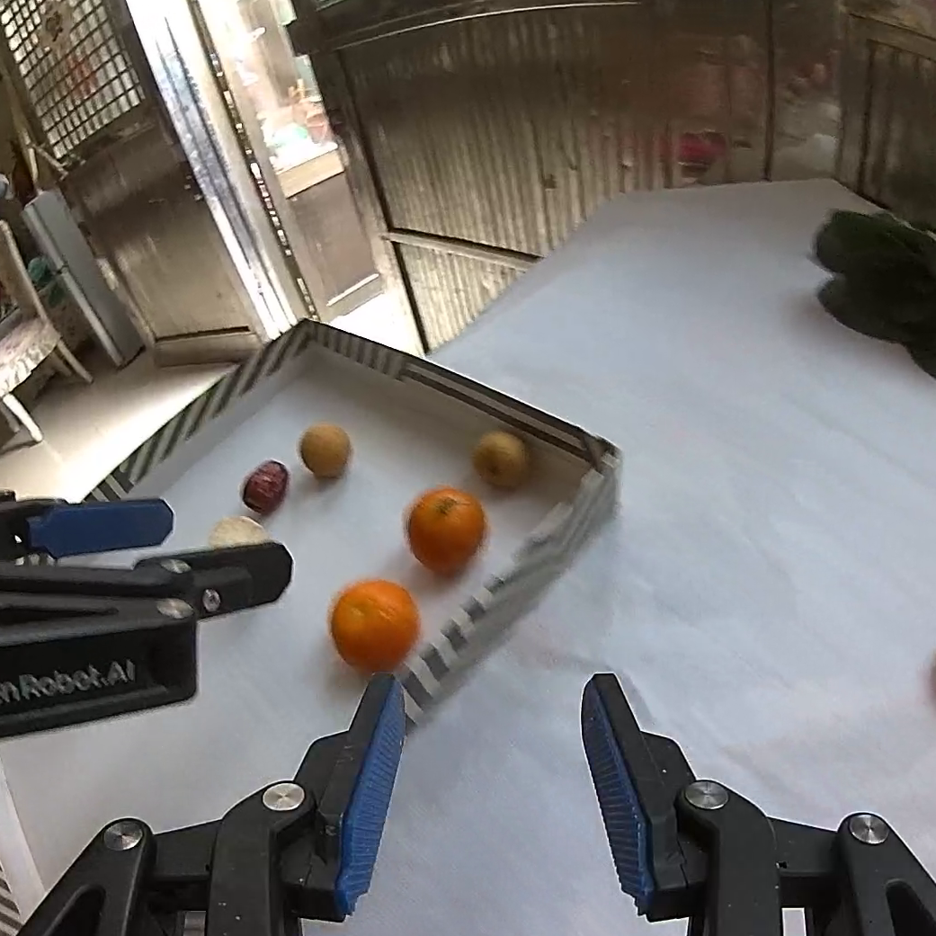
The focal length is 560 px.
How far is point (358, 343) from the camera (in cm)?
28.5
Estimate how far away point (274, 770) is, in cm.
18.8
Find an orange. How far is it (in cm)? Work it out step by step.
Position in the image: (371, 616)
Edges: (331, 632), (419, 618)
Apparent span = √((419 - 331)² + (632 - 618)²) = 89 px
Physical span ≈ 3.2 cm
Depth = focal length × physical span / apparent span = 560 × 3.2 / 89 = 20.1 cm
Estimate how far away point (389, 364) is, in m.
0.278
